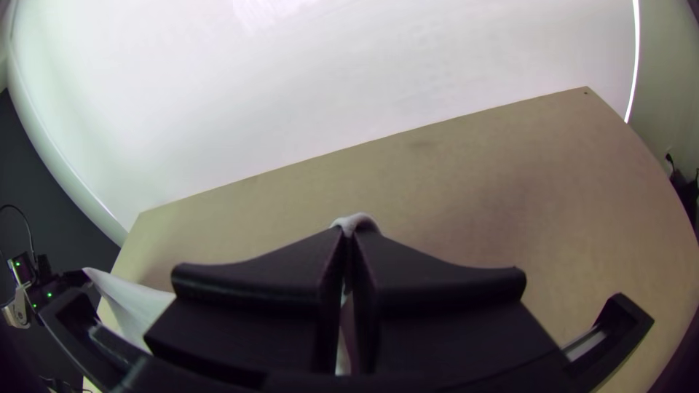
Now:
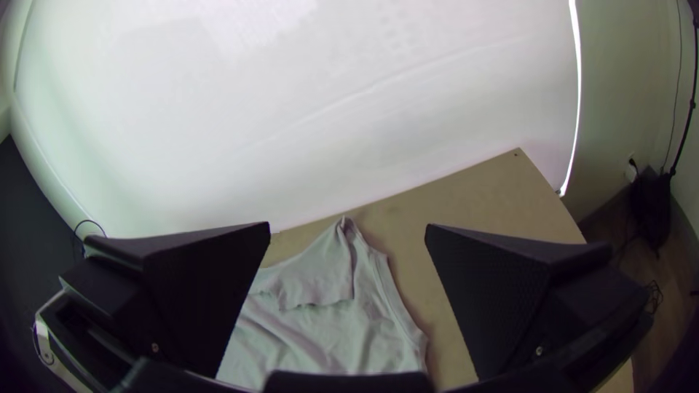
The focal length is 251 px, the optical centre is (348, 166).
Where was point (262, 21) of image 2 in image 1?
out of view
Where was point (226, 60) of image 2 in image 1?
out of view
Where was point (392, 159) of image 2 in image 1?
[419, 73]
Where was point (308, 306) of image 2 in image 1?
hidden
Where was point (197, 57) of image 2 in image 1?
out of view
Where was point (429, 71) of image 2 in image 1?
out of view
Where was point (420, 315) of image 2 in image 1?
hidden
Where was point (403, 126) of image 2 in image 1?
[438, 23]
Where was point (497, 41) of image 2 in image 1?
out of view
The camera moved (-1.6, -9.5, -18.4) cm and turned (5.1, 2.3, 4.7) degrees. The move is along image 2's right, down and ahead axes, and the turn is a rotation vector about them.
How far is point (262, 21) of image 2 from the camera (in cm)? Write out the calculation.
In image 1: out of view, so can't triangulate
Depth ≈ 35.1 cm
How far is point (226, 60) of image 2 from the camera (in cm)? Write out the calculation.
In image 1: out of view, so can't triangulate
Depth ≈ 38.6 cm
